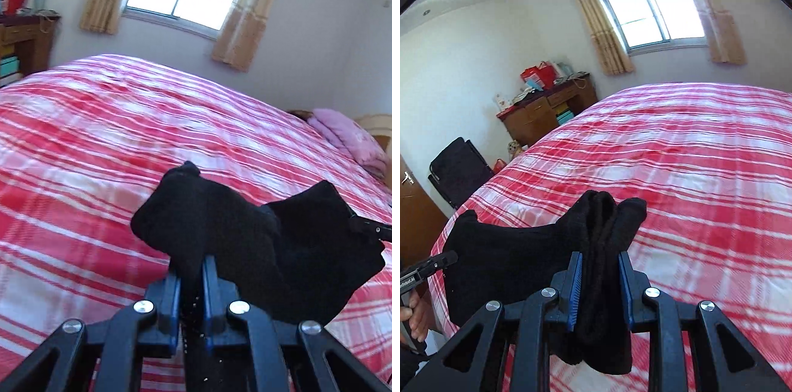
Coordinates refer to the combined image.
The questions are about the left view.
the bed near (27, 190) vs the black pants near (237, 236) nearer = The black pants
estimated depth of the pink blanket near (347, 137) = 117.9 centimeters
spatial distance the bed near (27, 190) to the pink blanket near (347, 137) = 151.8 centimeters
